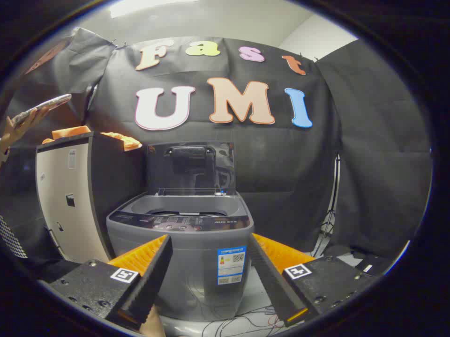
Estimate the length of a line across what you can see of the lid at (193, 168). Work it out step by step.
Actual size ≈ 34.0 cm
Endpoints: (146, 168), (234, 168)
Apparent size = 234 − 146 = 88 px
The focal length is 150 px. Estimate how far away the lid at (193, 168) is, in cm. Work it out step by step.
Depth = focal length × actual size ÷ apparent size = 150 × 34.0 ÷ 88 = 58.0 cm
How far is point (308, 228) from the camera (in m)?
0.74
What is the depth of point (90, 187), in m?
0.25
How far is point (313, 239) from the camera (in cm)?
76.8
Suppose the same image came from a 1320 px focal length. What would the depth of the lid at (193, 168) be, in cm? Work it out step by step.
Depth = focal length × actual size ÷ apparent size = 1320 × 34.0 ÷ 88 = 510.0 cm
